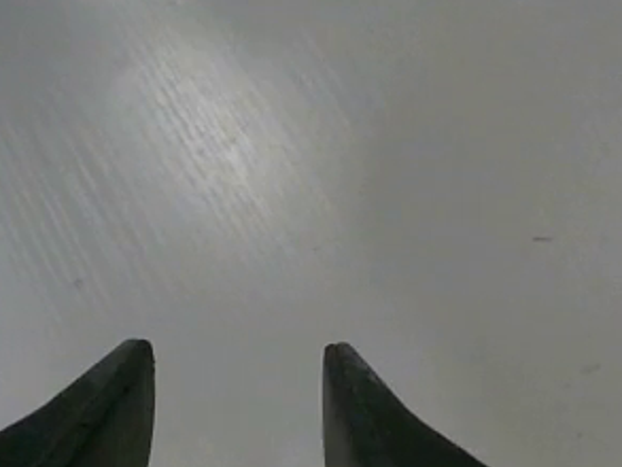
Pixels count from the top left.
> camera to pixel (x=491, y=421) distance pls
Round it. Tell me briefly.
Somewhere near 28 centimetres.
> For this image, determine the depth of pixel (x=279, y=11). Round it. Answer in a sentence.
I'd say 30 centimetres.
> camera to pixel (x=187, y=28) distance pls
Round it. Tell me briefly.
Roughly 30 centimetres.
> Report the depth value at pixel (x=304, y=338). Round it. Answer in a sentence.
It's about 29 centimetres away.
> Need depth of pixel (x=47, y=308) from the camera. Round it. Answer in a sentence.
That's 29 centimetres.
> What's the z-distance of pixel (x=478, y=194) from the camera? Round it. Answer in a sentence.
The camera is 29 centimetres from pixel (x=478, y=194).
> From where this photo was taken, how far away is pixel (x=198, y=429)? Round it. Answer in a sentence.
Its depth is about 28 centimetres.
